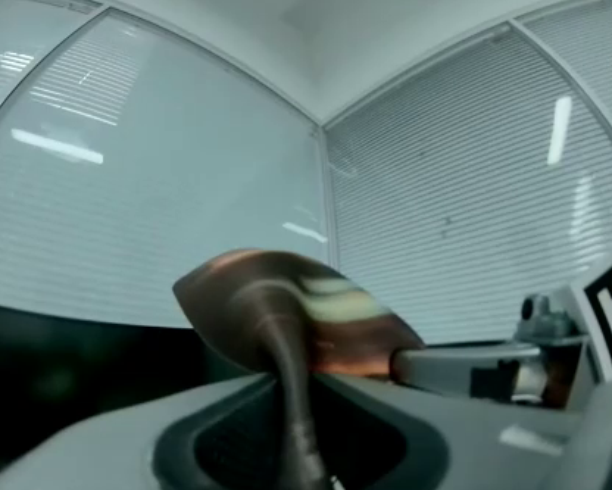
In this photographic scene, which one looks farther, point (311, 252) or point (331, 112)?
point (331, 112)

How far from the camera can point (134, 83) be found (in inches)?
20.35

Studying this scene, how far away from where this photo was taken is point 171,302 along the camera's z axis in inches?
18.71

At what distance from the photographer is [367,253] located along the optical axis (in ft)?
2.93

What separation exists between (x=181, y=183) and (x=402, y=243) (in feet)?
2.52

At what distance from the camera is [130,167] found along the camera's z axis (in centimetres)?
47.2

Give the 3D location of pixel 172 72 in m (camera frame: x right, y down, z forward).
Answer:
(-0.470, -0.656, 0.634)

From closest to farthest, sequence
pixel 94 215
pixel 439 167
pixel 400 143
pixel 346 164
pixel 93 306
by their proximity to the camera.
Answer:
1. pixel 93 306
2. pixel 94 215
3. pixel 439 167
4. pixel 400 143
5. pixel 346 164

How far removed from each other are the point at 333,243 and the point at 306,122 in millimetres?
718

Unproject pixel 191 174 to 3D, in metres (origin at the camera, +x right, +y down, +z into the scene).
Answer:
(-0.338, -0.220, 0.608)

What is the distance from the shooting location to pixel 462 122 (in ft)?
2.38

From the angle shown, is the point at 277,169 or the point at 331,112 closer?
the point at 277,169

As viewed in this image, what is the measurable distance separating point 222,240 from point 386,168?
0.73m

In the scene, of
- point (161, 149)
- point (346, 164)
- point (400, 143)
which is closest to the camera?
point (161, 149)

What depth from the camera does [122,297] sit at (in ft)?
1.29

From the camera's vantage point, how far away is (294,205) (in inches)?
36.34

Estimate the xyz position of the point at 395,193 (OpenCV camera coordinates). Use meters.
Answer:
(0.358, -0.209, 0.871)

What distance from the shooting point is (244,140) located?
31.91 inches

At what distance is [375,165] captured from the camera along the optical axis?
96.2 centimetres

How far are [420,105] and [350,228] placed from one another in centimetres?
63.8

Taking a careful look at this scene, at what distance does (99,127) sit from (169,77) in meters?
0.36

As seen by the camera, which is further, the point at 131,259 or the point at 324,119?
the point at 324,119

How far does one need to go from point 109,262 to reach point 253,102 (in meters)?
0.90
